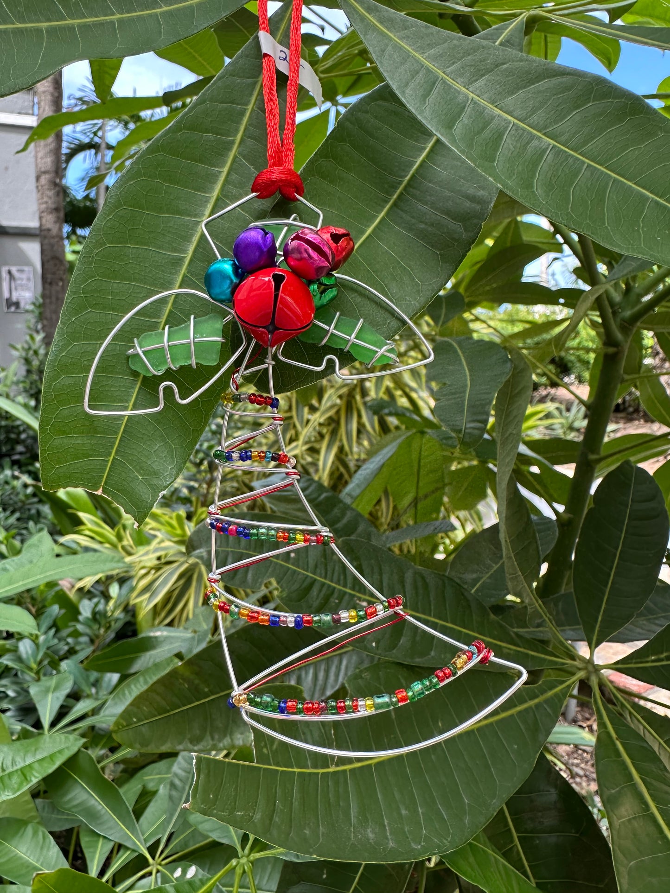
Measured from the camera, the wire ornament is 10.3 inches away.
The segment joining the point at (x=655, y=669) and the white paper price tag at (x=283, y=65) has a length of 10.4 inches.
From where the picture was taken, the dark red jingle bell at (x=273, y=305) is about 8.8 inches away.
